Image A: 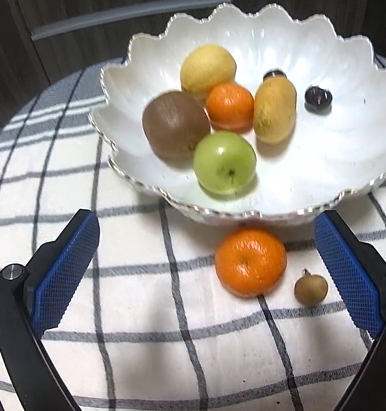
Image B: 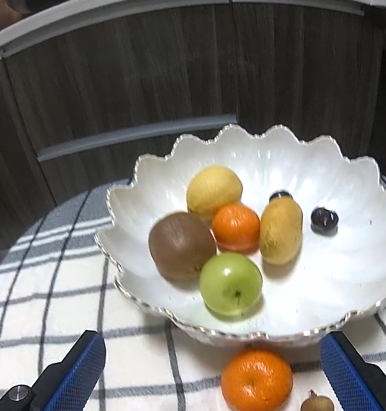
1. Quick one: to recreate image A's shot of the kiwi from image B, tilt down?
yes
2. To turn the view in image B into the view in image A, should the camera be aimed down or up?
down
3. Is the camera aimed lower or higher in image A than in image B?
lower
